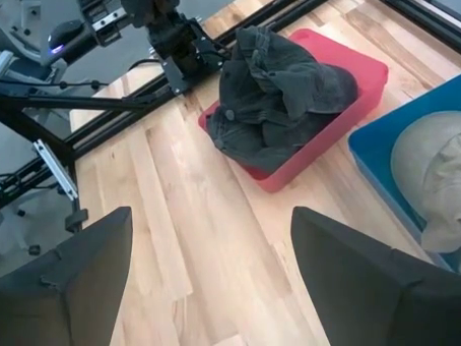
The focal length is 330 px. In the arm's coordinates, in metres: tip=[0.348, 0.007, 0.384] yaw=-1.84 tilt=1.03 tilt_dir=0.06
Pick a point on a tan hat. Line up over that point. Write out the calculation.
Tan hat: at (460, 183)
Going straight down, the gripper lands at: (343, 337)
Offset right in the image: about 0.146 m
Offset up in the image: about 0.112 m
Image right, in the arm's axes = (cos(yaw), sin(yaw)) = (cos(-1.84), sin(-1.84)) = (-0.266, -0.964)
Image up, in the arm's axes = (-sin(yaw), cos(yaw)) = (0.964, -0.266)
Move = offset right * image right + offset up * image up = 0.146 * (-0.266, -0.964) + 0.112 * (0.964, -0.266) = (0.069, -0.171) m
Target = tip + move = (0.348, 0.007) + (0.069, -0.171) = (0.417, -0.164) m
Distance to move = sqrt(0.069^2 + (-0.171)^2) = 0.184 m
Lined up before the move (within 0.02 m)? 0.184 >= 0.02, so no
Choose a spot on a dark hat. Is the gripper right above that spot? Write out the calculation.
Dark hat: at (282, 92)
Going straight down, the gripper lands at: (343, 337)
Offset right in the image: about 0.008 m (measured parallel to the ground, though from here the point appears left of the landing spot)
Offset up in the image: about 0.281 m
Image right, in the arm's axes = (cos(yaw), sin(yaw)) = (cos(-1.84), sin(-1.84)) = (-0.266, -0.964)
Image up, in the arm's axes = (-sin(yaw), cos(yaw)) = (0.964, -0.266)
Move = offset right * image right + offset up * image up = 0.008 * (-0.266, -0.964) + 0.281 * (0.964, -0.266) = (0.269, -0.082) m
Target = tip + move = (0.348, 0.007) + (0.269, -0.082) = (0.617, -0.075) m
Distance to move = sqrt(0.269^2 + (-0.082)^2) = 0.281 m
Lined up (within 0.02 m)? 0.281 >= 0.02, so no
